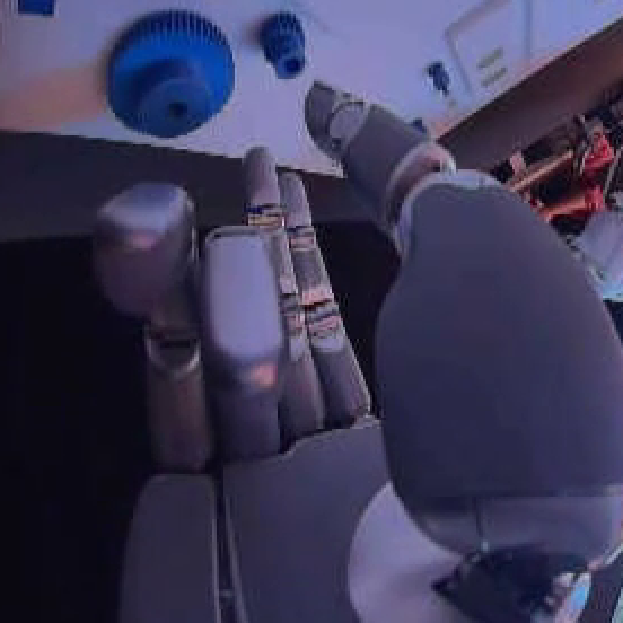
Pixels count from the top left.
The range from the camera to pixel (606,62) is 9.0 inches.
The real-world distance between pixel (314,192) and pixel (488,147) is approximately 13.2 inches.
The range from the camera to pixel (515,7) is 5.2 inches.
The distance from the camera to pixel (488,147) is 17.1 inches.
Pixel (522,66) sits 8.1 inches from the camera.
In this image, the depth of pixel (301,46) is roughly 4.8 inches.
